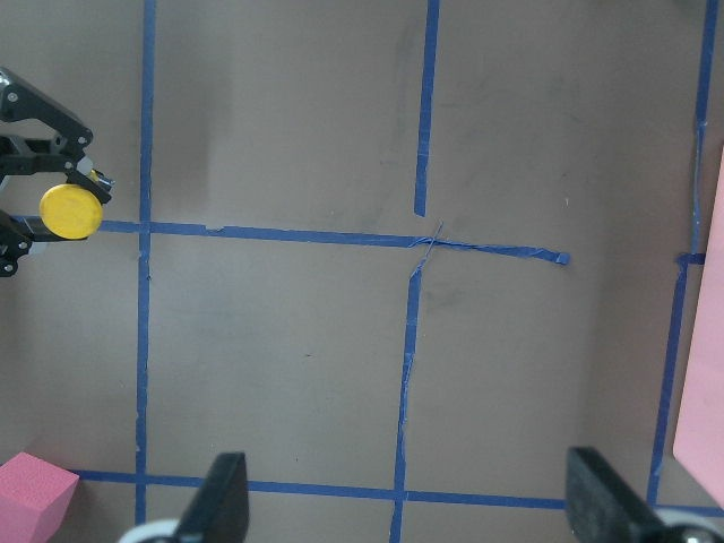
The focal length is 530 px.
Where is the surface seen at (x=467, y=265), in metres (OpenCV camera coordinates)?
(0.093, -0.007, 0.466)

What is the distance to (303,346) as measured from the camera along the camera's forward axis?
1.565 feet

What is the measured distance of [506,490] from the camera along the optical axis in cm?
48.9

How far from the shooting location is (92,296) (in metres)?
0.475

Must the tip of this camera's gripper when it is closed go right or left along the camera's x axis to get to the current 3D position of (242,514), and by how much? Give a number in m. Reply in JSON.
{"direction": "left", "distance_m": 0.045}

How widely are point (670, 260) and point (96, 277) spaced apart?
20.16 inches

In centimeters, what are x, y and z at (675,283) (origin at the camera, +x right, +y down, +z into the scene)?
(27.8, 0.9, 46.6)

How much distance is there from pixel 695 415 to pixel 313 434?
33.5 centimetres

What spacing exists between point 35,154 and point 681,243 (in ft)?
1.659

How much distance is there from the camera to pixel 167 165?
461 millimetres

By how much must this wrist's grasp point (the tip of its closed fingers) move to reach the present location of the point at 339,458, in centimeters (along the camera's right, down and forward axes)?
(-3.4, 11.5, 32.8)

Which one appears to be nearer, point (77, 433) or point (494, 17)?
point (494, 17)

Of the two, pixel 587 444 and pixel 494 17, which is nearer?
pixel 494 17

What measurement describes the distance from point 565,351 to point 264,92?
0.351 meters

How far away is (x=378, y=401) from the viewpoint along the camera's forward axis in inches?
18.96

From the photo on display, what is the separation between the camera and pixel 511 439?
484 millimetres

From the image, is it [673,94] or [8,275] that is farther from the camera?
[673,94]

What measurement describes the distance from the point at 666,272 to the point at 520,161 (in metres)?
0.164

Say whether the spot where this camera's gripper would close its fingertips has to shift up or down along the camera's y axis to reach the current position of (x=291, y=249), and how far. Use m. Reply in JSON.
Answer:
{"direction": "up", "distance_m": 0.079}

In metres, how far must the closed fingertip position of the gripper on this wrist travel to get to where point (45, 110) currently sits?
0.296

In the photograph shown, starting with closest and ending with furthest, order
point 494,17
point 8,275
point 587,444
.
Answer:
point 8,275
point 494,17
point 587,444

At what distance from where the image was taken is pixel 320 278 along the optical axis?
470 millimetres

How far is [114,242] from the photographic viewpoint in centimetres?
46.9

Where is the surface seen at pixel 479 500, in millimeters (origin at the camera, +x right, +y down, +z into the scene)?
(108, 212, 489)

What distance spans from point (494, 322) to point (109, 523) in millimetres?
411

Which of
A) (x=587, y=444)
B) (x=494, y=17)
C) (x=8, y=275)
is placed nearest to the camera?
(x=8, y=275)

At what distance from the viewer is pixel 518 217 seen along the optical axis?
0.461 m
